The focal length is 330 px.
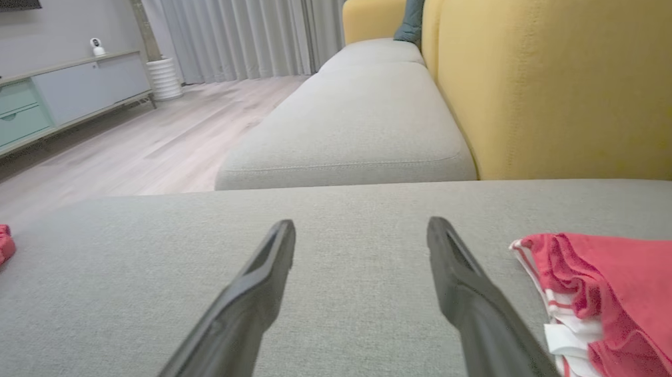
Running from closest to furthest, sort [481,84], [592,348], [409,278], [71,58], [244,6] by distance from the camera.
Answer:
[592,348] < [409,278] < [481,84] < [71,58] < [244,6]

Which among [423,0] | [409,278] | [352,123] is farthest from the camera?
[423,0]

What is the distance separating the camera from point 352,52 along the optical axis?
2.12 metres

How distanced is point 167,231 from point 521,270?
1.360ft

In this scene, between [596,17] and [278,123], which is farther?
[278,123]

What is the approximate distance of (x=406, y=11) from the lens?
229.3 centimetres

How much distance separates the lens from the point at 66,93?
2.27 metres

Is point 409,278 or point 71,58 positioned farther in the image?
point 71,58

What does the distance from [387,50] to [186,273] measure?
191.2 centimetres

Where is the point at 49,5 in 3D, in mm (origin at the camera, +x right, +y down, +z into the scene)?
(-2120, -1357, 2503)

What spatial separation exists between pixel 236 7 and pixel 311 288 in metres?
4.02

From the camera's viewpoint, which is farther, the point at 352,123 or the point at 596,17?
the point at 352,123

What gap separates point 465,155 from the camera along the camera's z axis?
663 mm

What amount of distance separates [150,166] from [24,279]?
60.23 inches

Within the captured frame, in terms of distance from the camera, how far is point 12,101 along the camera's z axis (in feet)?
6.37

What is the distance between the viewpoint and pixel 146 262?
37.8cm

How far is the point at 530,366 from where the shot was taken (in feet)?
0.19

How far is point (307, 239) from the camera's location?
0.37 metres

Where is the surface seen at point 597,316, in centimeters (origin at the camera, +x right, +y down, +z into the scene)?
(18.1, 8.9, 20.8)

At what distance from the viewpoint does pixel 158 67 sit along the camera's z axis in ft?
10.57

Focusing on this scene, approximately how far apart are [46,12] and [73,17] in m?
0.23

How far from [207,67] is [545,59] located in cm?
415.0

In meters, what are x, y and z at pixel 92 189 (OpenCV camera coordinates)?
(-1.149, 0.008, 1.598)
